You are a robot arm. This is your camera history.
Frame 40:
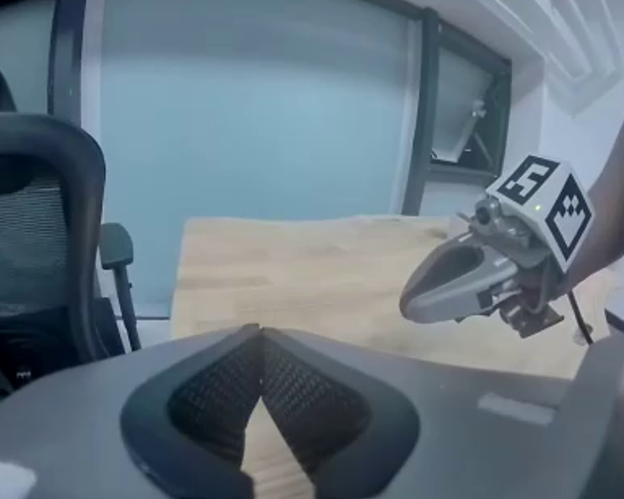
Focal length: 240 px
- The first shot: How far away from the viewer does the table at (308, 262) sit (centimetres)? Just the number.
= 54.4
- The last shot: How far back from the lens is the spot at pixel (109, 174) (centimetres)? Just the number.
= 80.0
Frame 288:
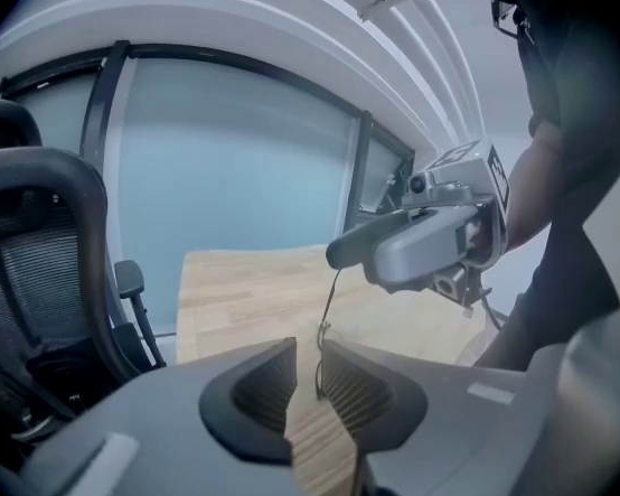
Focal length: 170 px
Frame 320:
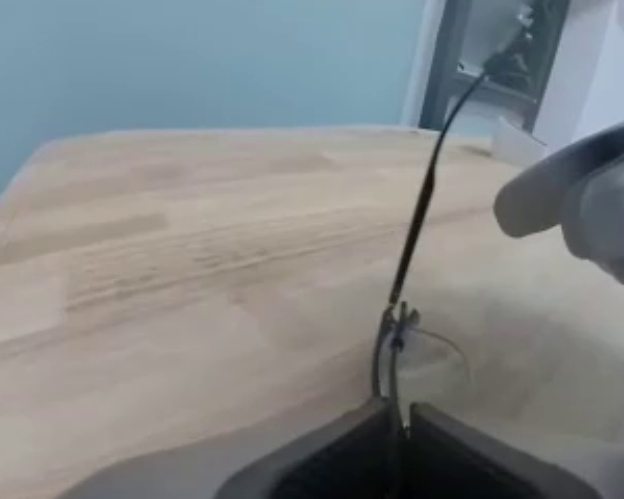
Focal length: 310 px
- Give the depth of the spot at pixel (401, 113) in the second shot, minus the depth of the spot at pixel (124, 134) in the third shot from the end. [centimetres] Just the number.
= 42.2
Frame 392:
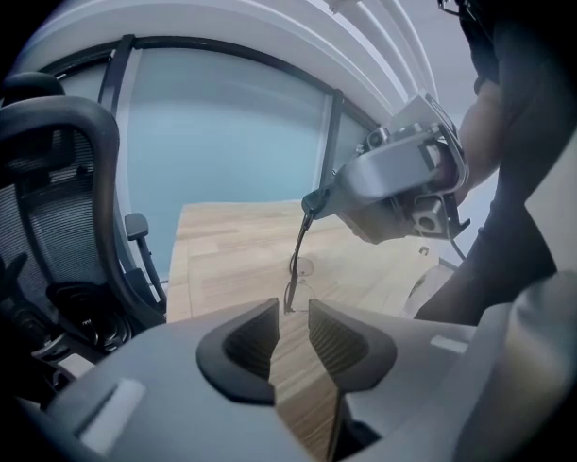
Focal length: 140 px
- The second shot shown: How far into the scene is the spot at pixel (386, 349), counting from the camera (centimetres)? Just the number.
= 26.0
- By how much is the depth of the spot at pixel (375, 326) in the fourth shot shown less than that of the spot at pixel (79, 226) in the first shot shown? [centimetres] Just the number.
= 12.6
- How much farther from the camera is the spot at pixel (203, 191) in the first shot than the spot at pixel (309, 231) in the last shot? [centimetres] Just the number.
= 57.0
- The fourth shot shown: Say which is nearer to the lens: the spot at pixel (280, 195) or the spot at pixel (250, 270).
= spot at pixel (250, 270)
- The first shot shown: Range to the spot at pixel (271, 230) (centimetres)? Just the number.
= 69.7
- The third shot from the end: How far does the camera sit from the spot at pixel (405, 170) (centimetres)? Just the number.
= 195.9
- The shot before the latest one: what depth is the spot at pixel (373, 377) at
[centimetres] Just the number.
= 13.8
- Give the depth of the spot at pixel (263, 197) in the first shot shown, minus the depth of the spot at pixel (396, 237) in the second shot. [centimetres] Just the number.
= 108.1
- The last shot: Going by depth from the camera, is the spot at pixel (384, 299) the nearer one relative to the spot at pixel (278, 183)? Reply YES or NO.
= YES.
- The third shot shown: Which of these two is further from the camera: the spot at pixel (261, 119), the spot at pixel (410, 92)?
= spot at pixel (410, 92)
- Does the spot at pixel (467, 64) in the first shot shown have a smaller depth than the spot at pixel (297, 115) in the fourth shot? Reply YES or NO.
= NO.
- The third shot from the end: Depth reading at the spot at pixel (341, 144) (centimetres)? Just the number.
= 135.7
